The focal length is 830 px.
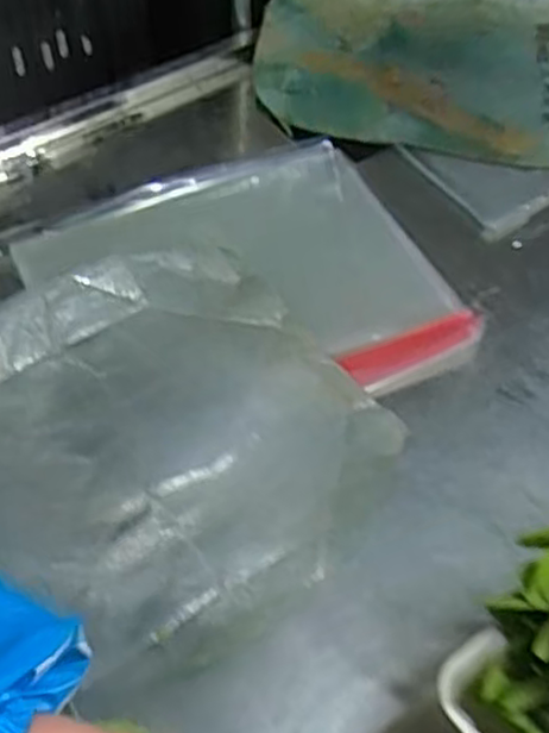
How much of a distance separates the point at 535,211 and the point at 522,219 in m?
0.02

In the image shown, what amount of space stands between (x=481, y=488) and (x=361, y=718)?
18.5 centimetres

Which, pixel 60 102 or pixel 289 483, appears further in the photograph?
pixel 60 102

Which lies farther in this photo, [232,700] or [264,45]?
[264,45]

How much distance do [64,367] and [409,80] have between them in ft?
1.46

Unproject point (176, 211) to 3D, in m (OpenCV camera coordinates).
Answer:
(-0.084, -0.132, 0.734)

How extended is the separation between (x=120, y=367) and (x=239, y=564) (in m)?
0.18

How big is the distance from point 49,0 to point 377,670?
65.1 centimetres

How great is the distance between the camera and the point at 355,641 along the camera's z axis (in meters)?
0.52

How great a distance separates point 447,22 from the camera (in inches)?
34.55

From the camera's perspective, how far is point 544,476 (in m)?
0.59

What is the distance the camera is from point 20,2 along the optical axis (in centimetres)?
77.4

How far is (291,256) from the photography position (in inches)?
27.04

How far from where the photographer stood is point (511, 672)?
0.39 meters

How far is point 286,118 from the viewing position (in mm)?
815

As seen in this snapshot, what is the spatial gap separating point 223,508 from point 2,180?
39.2cm

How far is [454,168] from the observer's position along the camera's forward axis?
779 mm

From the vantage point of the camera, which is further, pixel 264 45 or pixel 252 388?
pixel 264 45

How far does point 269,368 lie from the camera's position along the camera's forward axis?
625mm

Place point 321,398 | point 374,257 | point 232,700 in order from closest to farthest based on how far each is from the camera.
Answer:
point 232,700, point 321,398, point 374,257

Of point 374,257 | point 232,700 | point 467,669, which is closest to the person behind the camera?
point 467,669

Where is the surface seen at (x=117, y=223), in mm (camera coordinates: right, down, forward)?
(-133, -120, 726)

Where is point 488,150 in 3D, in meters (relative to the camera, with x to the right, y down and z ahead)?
(0.197, -0.197, 0.785)
